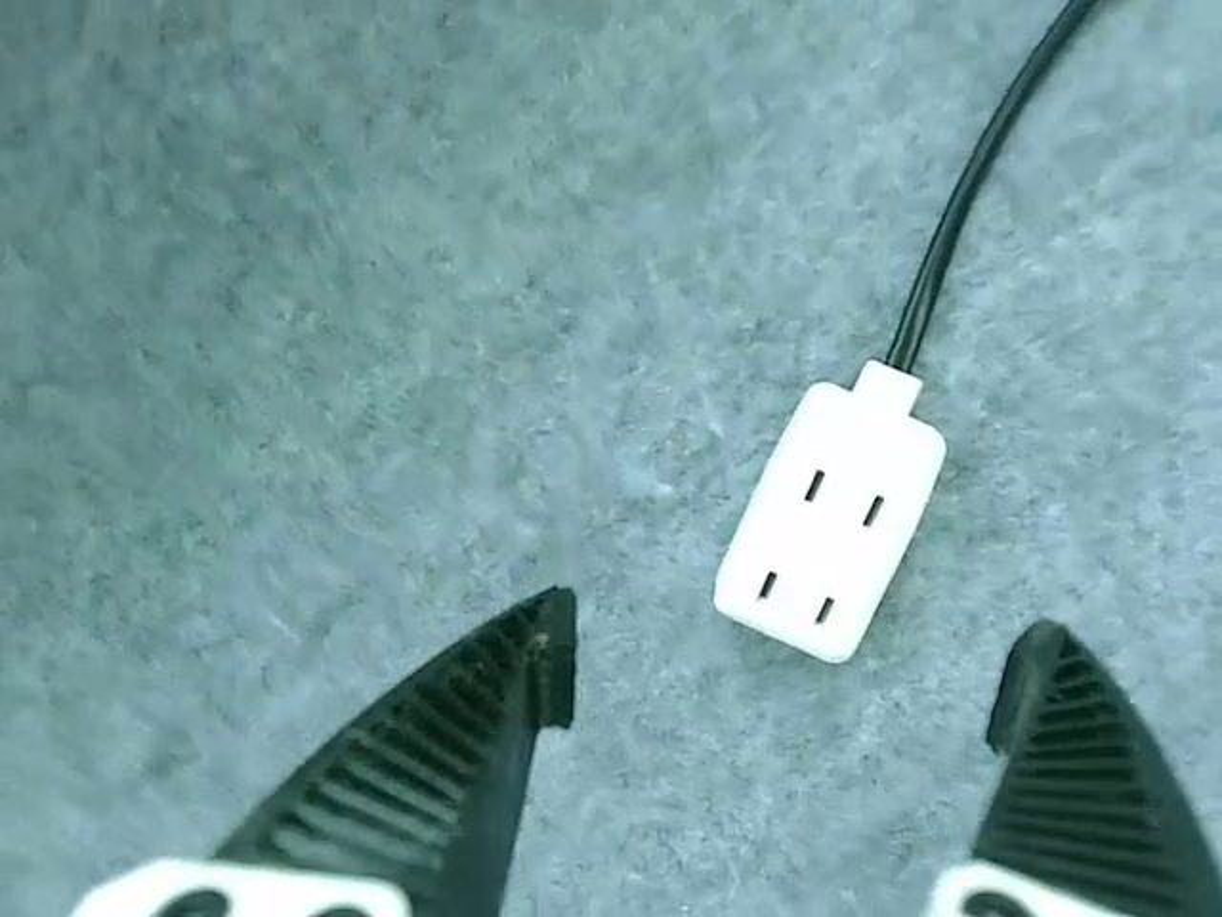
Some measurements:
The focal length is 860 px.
The width across the plug at <833, 514> works out to 3.0 centimeters.
The span of the plug at <833, 514> along its longest direction is 5.8 centimeters.
The distance between the camera and the plug at <833, 514> comes out to 16.4 centimeters.
